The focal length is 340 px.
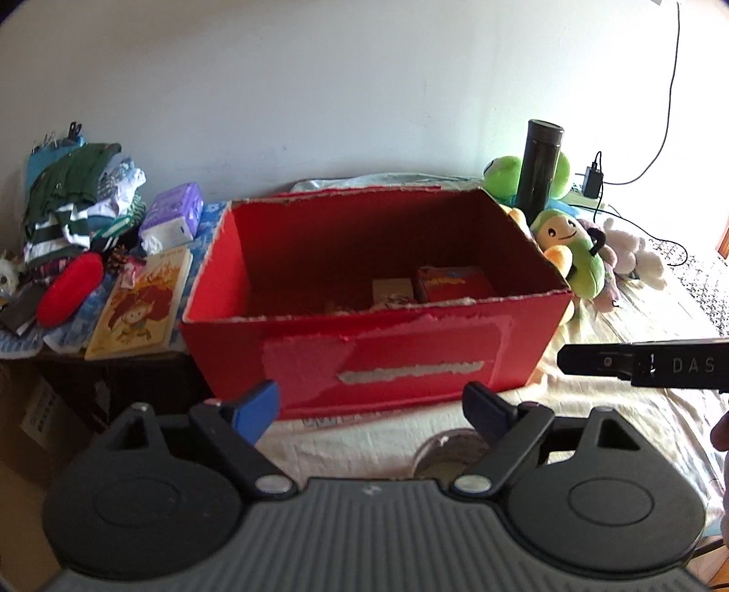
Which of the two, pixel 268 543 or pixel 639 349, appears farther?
pixel 639 349

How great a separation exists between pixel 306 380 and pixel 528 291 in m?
0.215

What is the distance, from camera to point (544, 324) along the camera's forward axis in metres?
0.254

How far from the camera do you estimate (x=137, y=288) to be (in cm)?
42.0

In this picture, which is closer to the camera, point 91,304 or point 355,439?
point 355,439

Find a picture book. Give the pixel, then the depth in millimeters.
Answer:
(141, 305), 394 millimeters

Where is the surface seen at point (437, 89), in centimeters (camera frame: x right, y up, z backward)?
(13.0, 45.1, -60.6)

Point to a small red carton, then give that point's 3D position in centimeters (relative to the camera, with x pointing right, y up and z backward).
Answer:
(455, 283), at (9.0, 2.2, -37.3)

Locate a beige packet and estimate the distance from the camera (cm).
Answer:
(392, 292), 37.5 cm

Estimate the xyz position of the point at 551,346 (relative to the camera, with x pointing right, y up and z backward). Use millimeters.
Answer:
(209, -52, -364)

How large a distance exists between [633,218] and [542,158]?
26.34 inches

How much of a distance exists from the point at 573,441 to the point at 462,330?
0.160 meters

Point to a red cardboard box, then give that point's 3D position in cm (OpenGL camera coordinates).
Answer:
(410, 355), at (2.5, -3.9, -24.8)

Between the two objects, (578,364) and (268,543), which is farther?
(578,364)

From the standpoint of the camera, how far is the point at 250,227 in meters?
0.358

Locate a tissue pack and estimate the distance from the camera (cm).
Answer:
(175, 214), 49.4 cm

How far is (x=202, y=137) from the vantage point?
625 mm

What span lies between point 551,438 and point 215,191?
830mm

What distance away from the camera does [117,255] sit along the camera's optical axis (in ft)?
1.538

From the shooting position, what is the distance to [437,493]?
57 mm

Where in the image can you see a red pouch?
(70, 289)

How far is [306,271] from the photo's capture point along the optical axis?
0.413 meters

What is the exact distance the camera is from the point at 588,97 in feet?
1.951
